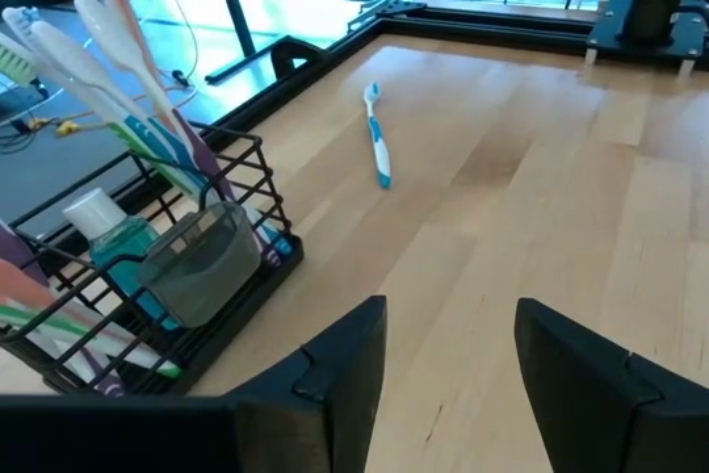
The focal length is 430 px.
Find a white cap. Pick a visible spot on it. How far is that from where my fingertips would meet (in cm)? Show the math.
Where the fingertips would meet: at (450, 315), depth ≈ 11.0 cm
White cap: at (93, 214), depth ≈ 22.9 cm
Ahead = object depth - fingertip depth = 22.9 - 11.0 = 11.9 cm
Right of the fingertips ≈ -18.3 cm
Down from the fingertips ≈ -3.3 cm
Distance = √(ahead² + right² + down²) = √(11.9² + (-18.3)² + (-3.3)²) = 22.1 cm
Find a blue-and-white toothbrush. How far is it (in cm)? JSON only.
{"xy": [373, 91], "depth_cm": 48.7}
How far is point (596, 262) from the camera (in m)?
0.303
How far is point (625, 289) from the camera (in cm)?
28.4
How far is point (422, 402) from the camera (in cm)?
23.9
